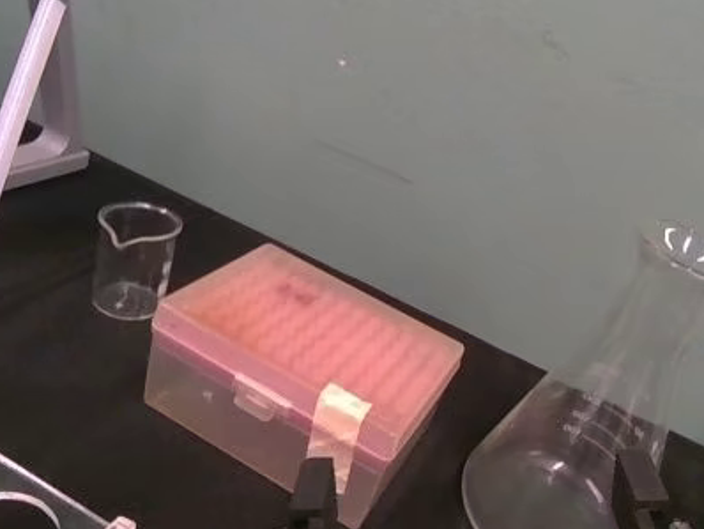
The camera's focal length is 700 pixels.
How far off is point (x=248, y=400) from whoever took this picture, in inches?
Answer: ~11.3 inches
Do you think point (x=312, y=413) or point (x=598, y=223) is closer to the camera?
Answer: point (x=312, y=413)
What's the camera depth reading for point (x=660, y=400), in inches?
Answer: ~10.5 inches
